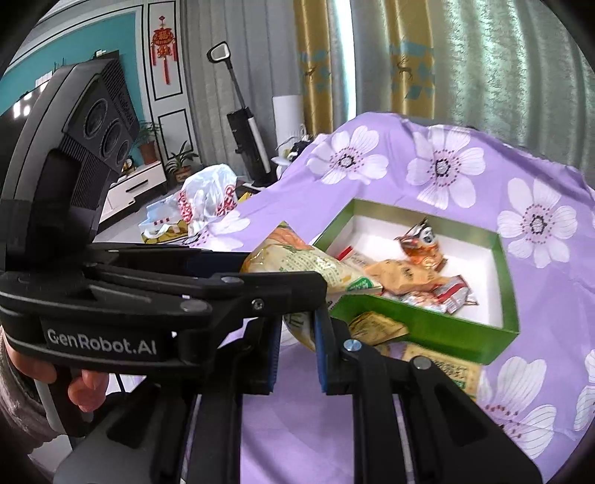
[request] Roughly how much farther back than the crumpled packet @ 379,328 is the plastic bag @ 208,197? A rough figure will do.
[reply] approx. 59 centimeters
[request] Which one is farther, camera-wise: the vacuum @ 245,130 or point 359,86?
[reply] the vacuum @ 245,130
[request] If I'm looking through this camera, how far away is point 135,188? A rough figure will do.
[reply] approx. 159 centimeters
